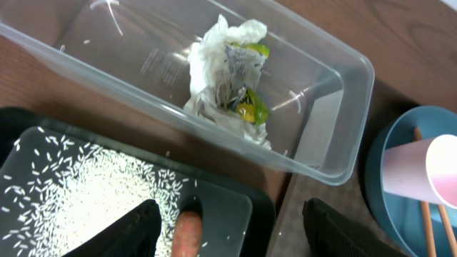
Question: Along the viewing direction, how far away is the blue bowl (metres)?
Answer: Roughly 0.315m.

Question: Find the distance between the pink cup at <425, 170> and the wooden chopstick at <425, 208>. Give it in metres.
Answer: Roughly 0.088m.

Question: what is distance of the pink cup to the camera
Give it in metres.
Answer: Roughly 0.232m.

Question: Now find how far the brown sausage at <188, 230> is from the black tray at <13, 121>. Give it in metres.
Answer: Roughly 0.186m.

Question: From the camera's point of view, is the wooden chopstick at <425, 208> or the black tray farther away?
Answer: The wooden chopstick.

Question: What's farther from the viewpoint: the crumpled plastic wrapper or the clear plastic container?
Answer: The clear plastic container.

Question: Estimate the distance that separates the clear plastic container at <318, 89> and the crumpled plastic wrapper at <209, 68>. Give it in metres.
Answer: Roughly 0.140m.

